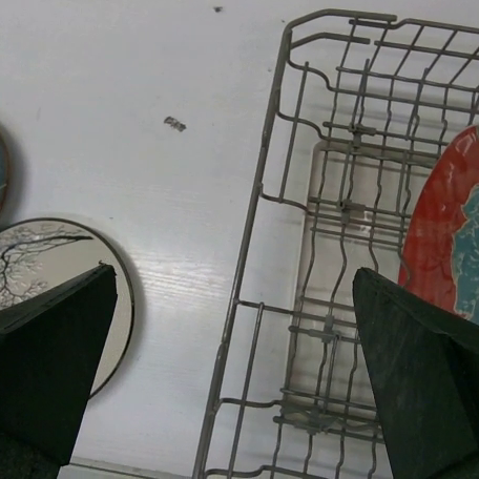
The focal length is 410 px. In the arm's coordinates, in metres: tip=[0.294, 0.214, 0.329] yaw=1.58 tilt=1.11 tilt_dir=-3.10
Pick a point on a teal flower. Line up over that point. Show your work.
Teal flower: pixel (471, 227)
Going straight down, the gripper lands at: (265, 308)
Gap right in the image ≈ 0.157 m
Gap up in the image ≈ 0.052 m
Image right, in the arm's axes = (cos(yaw), sin(yaw)) = (cos(1.58), sin(1.58)) = (-0.009, 1.000)
Image up, in the arm's axes = (-sin(yaw), cos(yaw)) = (-1.000, -0.009)
Move = gap right × image right + gap up × image up = 0.157 × (-0.009, 1.000) + 0.052 × (-1.000, -0.009) = (-0.053, 0.157) m
Target = tip + move = (0.294, 0.214) + (-0.053, 0.157) = (0.241, 0.371) m
Length of the move = √((-0.053)² + 0.157²) = 0.166 m
Lined up before the move (within 0.02 m)? 0.166 ≥ 0.02, so no
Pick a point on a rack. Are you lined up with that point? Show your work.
Rack: pixel (273, 111)
Going straight down, the gripper lands at: (265, 308)
Gap right in the image ≈ 0.013 m
Gap up in the image ≈ 0.161 m
Image right, in the arm's axes = (cos(yaw), sin(yaw)) = (cos(1.58), sin(1.58)) = (-0.009, 1.000)
Image up, in the arm's axes = (-sin(yaw), cos(yaw)) = (-1.000, -0.009)
Move = gap right × image right + gap up × image up = 0.013 × (-0.009, 1.000) + 0.161 × (-1.000, -0.009) = (-0.161, 0.012) m
Target = tip + move = (0.294, 0.214) + (-0.161, 0.012) = (0.133, 0.226) m
Length of the move = √((-0.161)² + 0.012²) = 0.161 m
Lined up (within 0.02 m)? 0.161 ≥ 0.02, so no
